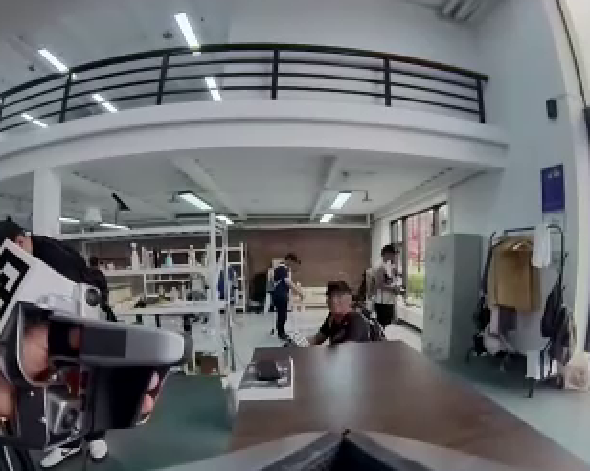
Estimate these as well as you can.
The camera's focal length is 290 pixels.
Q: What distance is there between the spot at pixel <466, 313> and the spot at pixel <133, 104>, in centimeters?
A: 487.4 cm.
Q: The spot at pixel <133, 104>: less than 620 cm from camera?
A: Yes.
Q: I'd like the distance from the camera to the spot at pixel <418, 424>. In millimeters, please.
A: 617 mm.
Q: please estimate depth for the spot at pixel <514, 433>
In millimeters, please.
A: 487 mm.
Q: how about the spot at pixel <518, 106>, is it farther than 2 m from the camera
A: Yes.
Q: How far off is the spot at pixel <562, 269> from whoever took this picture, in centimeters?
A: 184.1 cm.
